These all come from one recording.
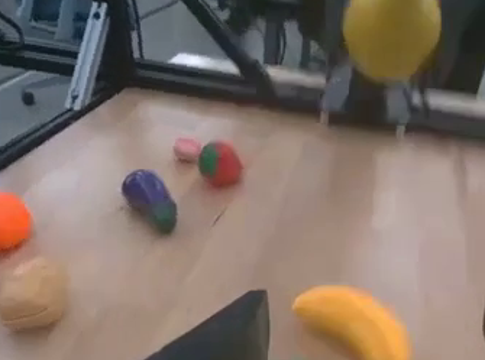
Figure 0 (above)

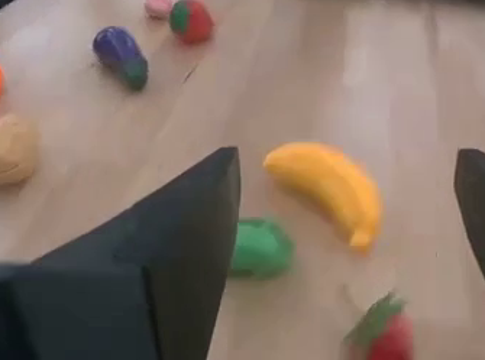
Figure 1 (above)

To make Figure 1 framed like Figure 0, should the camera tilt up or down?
Up.
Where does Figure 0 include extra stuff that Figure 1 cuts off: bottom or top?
Top.
